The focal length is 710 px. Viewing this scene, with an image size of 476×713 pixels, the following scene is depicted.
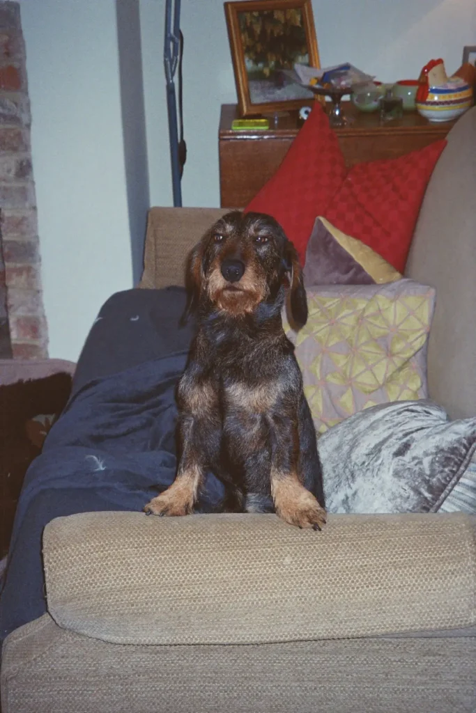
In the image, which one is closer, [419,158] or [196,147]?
[419,158]

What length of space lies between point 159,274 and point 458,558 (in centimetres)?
211

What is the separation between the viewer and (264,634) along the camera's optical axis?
1.28m

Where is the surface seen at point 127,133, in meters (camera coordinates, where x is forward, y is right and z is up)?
(3.14, -0.49, 0.99)

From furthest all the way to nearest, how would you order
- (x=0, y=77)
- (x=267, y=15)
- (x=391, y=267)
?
(x=267, y=15), (x=0, y=77), (x=391, y=267)

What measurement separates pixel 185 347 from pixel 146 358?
15cm

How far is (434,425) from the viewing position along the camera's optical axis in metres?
1.59

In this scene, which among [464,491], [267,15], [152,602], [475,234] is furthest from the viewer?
[267,15]

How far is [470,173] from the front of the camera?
6.71ft

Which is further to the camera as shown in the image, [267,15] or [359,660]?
[267,15]

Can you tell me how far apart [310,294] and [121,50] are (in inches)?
58.5

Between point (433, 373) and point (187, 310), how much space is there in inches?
28.9

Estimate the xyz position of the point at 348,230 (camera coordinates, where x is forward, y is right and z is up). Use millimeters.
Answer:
(2578, 402, 456)

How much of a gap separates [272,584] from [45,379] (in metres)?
2.26

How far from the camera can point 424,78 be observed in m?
3.46

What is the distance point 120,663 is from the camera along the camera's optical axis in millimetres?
1396

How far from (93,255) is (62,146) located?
0.48m

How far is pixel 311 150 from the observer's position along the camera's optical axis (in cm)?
277

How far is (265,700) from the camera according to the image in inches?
55.4

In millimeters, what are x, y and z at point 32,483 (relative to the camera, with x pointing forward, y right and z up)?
(1839, -531, -329)

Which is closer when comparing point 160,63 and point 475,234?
point 475,234

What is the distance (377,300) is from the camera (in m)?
2.20

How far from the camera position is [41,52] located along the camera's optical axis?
112 inches
